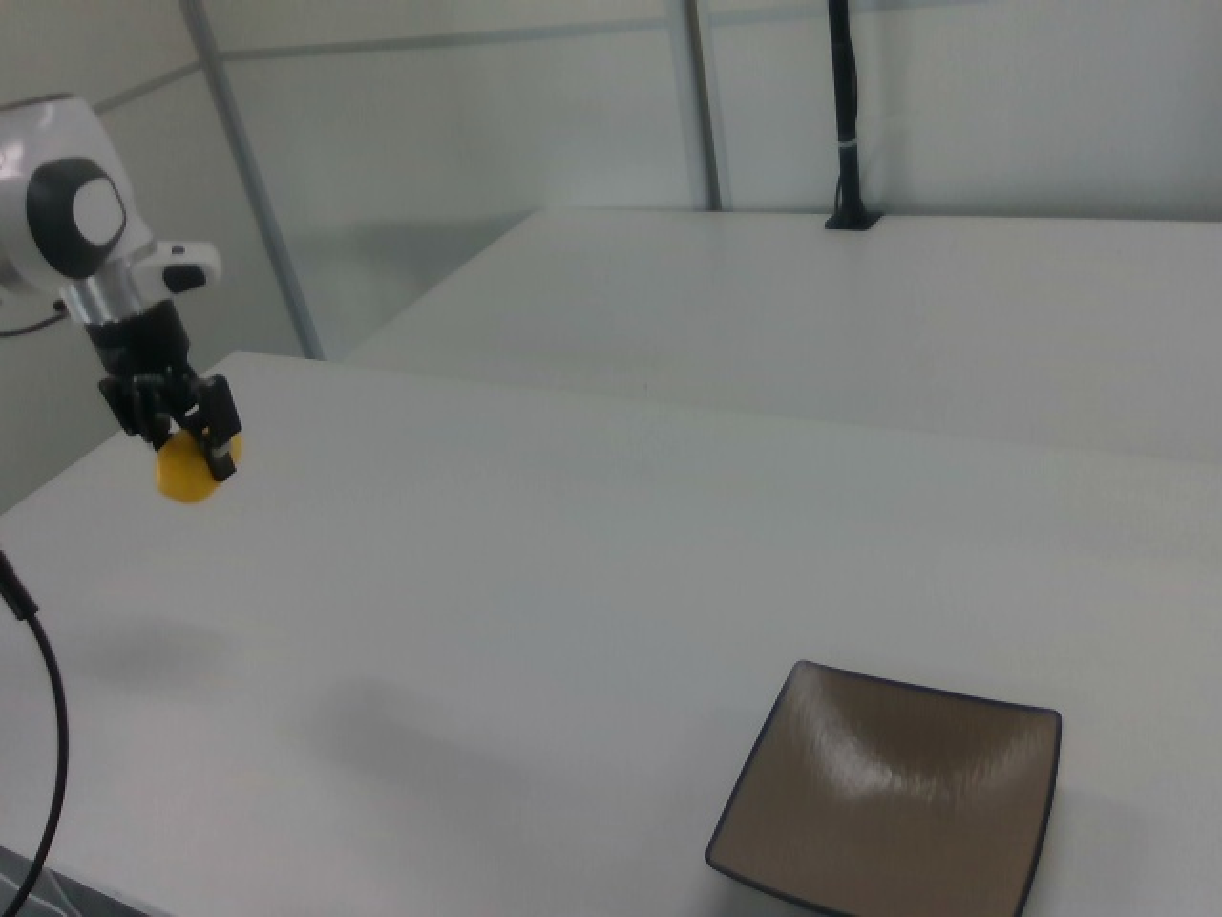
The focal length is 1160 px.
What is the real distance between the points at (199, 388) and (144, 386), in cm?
7.2
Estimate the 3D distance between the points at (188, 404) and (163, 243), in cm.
14.2
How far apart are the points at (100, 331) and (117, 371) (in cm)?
3.7
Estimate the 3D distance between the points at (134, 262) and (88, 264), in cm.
8.5
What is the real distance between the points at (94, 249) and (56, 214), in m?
0.038
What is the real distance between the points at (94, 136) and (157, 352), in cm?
18.3
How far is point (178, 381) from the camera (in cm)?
101.5
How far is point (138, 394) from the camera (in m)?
1.035
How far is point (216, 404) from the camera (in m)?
1.025
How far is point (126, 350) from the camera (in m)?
0.987
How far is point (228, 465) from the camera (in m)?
1.067
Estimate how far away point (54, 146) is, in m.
0.878
